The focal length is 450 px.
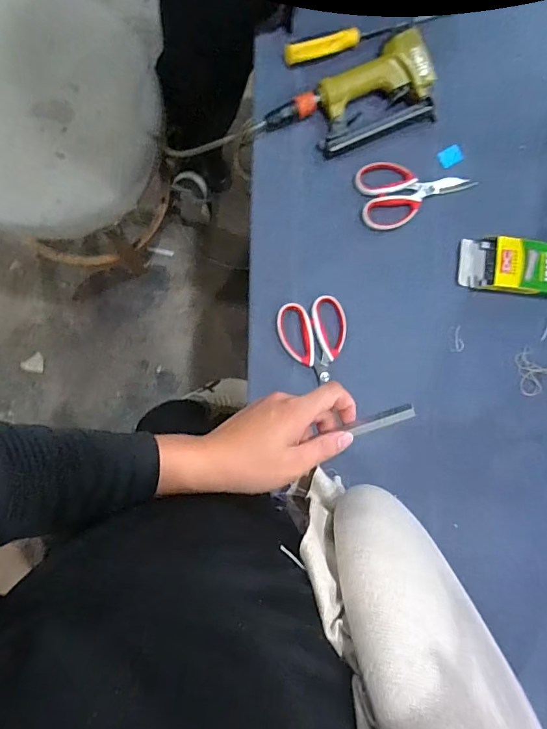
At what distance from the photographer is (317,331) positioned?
26.24 inches

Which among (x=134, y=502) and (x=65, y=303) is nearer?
(x=134, y=502)

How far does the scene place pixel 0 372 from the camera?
52.11 inches

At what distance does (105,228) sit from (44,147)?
165 millimetres

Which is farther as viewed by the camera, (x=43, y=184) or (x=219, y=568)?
(x=43, y=184)

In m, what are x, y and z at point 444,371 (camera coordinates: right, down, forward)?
(0.263, 0.011, 0.700)

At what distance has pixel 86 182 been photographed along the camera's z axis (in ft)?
2.70

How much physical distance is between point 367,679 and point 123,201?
84.2cm

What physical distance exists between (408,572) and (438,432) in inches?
13.56

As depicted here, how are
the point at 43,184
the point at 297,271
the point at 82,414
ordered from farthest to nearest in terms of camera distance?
the point at 82,414 → the point at 43,184 → the point at 297,271

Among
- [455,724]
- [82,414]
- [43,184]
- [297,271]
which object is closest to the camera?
[455,724]

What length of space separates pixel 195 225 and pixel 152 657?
1.20 metres

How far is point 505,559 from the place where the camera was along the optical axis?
707 mm

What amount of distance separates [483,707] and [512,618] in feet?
1.47

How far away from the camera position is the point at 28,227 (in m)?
0.83

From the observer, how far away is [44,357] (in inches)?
53.29

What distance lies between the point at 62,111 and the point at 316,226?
19.69 inches

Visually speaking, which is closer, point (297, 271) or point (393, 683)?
point (393, 683)

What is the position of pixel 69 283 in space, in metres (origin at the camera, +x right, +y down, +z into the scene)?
(-0.612, -0.242, 1.359)

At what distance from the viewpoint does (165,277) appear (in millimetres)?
1395

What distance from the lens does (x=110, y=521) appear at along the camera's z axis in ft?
1.10

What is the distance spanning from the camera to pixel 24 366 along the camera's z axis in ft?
4.38

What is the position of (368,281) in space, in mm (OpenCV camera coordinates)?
(145, -127, 696)
